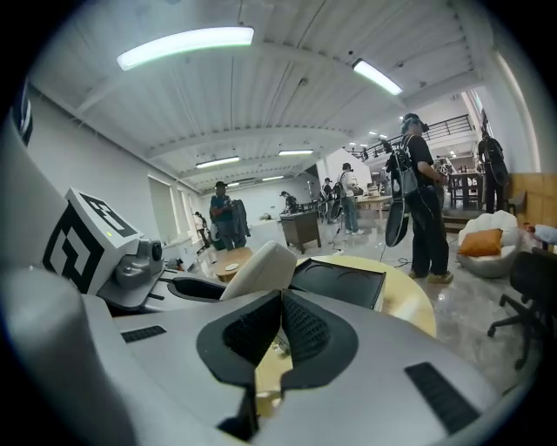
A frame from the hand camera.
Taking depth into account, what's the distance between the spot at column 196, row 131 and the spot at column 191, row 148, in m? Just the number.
0.60
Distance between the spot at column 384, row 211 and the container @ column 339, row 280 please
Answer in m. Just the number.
3.60
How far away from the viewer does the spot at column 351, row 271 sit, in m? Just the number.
0.34
